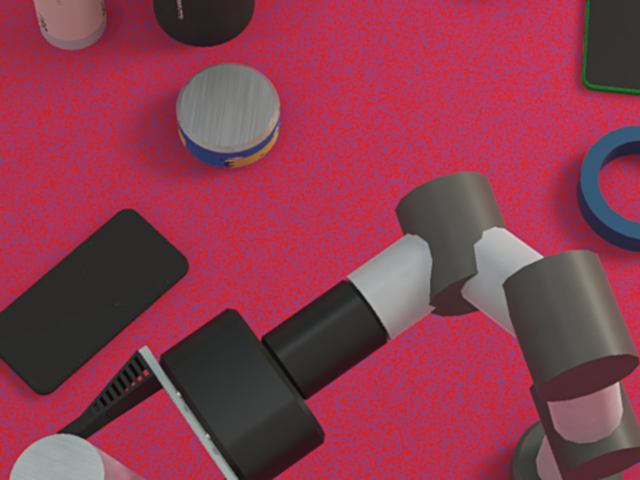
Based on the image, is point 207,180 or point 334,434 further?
point 207,180

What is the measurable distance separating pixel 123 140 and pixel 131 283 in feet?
0.443

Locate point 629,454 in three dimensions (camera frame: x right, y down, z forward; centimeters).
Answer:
(21.1, 14.7, 120.2)

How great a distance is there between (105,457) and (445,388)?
406 millimetres

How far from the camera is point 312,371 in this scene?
106.4cm

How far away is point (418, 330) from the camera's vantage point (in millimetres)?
1394

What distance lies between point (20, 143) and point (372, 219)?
0.983 feet

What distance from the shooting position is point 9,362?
1368mm

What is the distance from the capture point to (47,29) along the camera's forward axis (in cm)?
148.4

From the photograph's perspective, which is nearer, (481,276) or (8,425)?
(481,276)

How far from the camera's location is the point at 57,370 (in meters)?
1.366

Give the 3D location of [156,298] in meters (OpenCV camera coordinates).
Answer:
(-0.130, 0.046, 1.396)

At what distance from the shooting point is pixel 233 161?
1439 millimetres

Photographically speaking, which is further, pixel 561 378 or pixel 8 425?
pixel 8 425

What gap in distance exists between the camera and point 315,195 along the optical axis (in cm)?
144.4

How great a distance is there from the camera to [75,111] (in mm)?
1475

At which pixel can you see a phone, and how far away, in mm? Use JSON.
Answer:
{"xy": [87, 300], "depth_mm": 1392}

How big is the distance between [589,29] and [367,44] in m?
0.191
